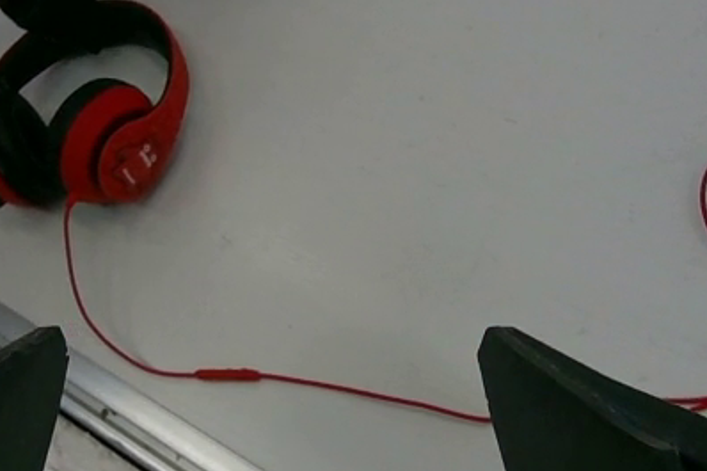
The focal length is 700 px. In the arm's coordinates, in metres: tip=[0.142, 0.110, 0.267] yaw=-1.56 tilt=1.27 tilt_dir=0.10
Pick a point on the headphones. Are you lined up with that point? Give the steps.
Headphones: at (103, 150)
Spot straight below the gripper: (413, 457)
Error right in the picture ≈ -0.174 m
Error up in the picture ≈ 0.190 m
Picture right, in the arm's axes = (cos(yaw), sin(yaw)) = (cos(-1.56), sin(-1.56)) = (0.011, -1.000)
Picture up, in the arm's axes = (-sin(yaw), cos(yaw)) = (1.000, 0.011)
Move = error right × picture right + error up × picture up = -0.174 × (0.011, -1.000) + 0.190 × (1.000, 0.011) = (0.188, 0.176) m
Target = tip + move = (0.142, 0.110) + (0.188, 0.176) = (0.330, 0.286) m
Distance to move = √(0.188² + 0.176²) = 0.258 m
Lined up (within 0.02 m)? 0.258 ≥ 0.02, so no
